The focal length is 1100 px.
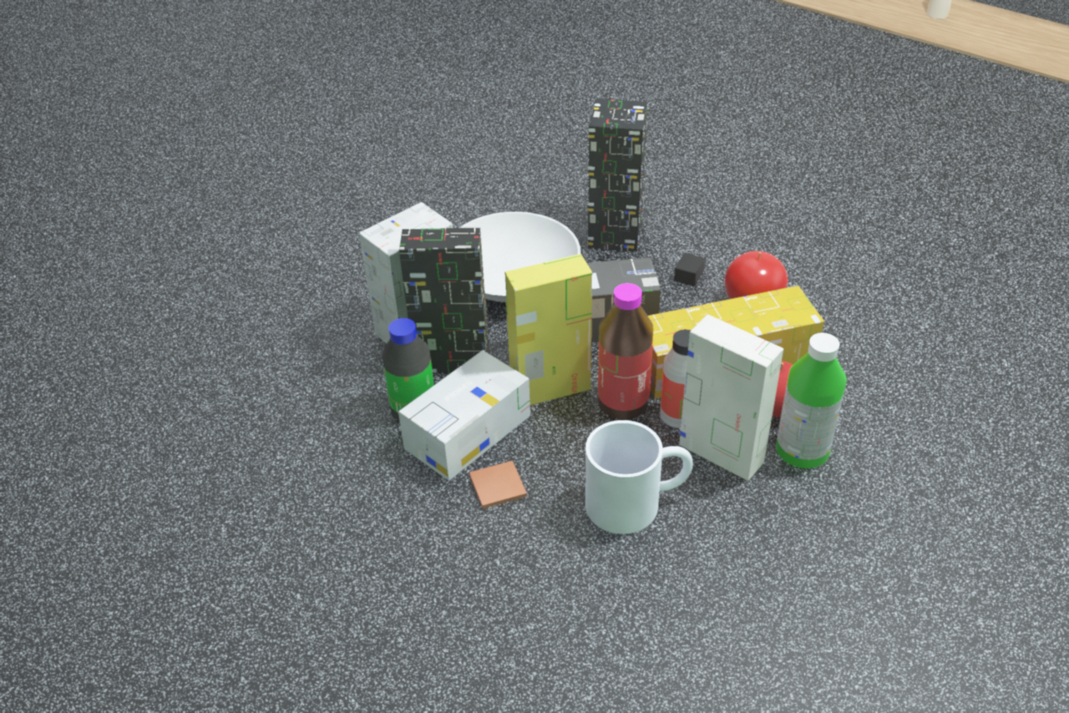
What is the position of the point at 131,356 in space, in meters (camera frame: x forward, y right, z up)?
(1.410, -0.515, 0.001)

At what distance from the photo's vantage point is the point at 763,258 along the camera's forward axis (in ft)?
4.615

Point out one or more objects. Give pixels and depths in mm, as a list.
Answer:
- box [729,396]: 1172 mm

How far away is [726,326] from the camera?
3.800 ft

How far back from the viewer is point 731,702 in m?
1.032

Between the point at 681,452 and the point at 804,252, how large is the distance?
0.497 m

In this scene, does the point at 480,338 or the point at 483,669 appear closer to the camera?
the point at 483,669

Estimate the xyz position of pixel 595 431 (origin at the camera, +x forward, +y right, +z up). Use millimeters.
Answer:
(1166, 65, -79)

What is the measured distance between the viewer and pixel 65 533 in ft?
3.938

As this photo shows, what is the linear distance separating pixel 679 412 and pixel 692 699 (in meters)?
0.352

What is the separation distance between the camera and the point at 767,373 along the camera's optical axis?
1.123 metres

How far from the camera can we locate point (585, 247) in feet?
5.103

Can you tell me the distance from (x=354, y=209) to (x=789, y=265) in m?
0.636

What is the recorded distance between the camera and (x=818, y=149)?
172.8 cm

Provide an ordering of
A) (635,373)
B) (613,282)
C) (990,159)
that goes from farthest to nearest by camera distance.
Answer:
1. (990,159)
2. (613,282)
3. (635,373)

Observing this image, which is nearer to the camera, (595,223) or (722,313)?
(722,313)

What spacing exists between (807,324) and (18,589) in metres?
0.921

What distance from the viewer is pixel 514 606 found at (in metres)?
1.116
